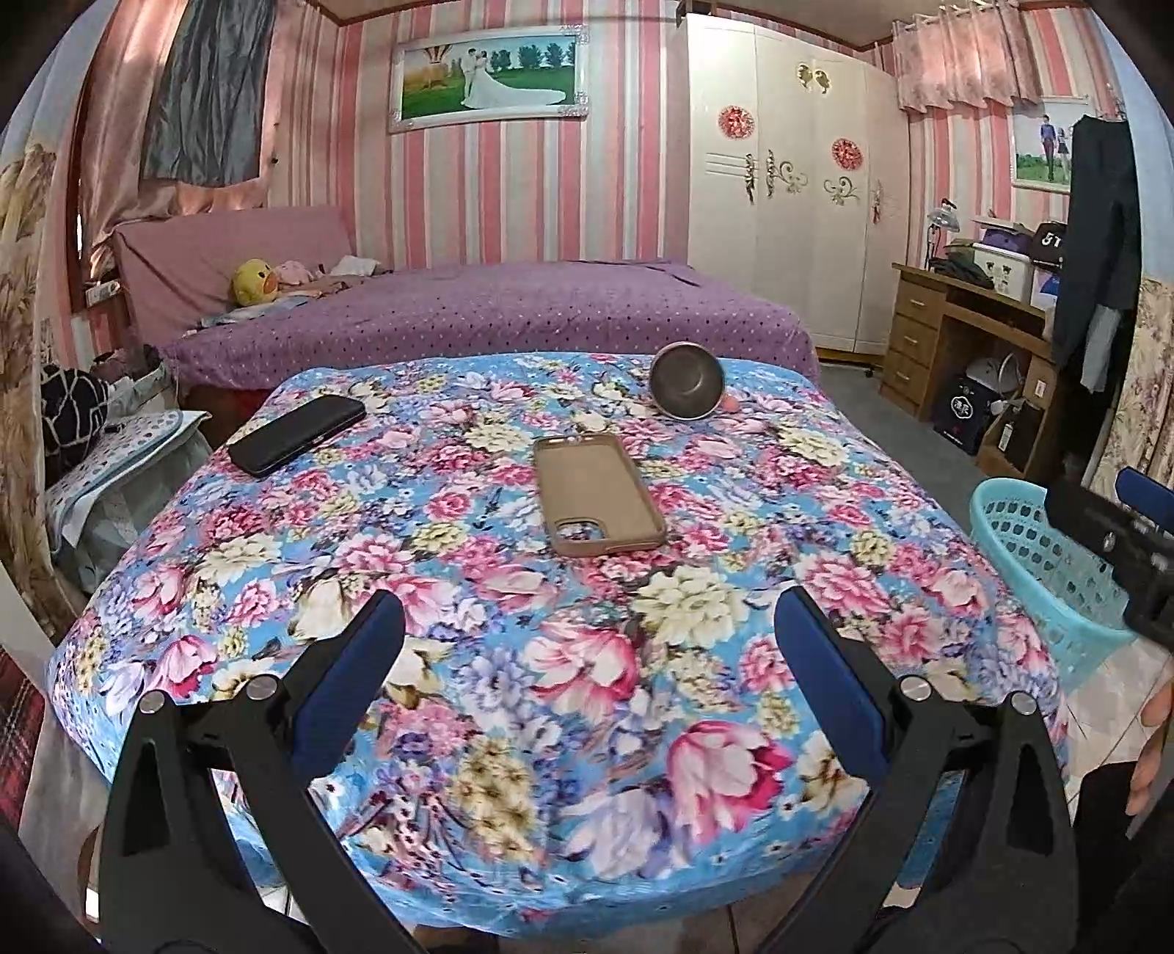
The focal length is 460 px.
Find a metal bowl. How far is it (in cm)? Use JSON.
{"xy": [687, 380], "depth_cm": 45.9}
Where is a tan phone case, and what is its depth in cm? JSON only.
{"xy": [596, 494], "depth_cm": 33.2}
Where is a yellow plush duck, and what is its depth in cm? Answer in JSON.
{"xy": [254, 281], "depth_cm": 143.8}
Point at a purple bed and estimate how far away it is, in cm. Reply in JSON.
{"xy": [500, 316], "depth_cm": 109.3}
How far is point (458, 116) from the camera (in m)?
2.237
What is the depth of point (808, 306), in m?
2.413
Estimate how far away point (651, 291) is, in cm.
129.8
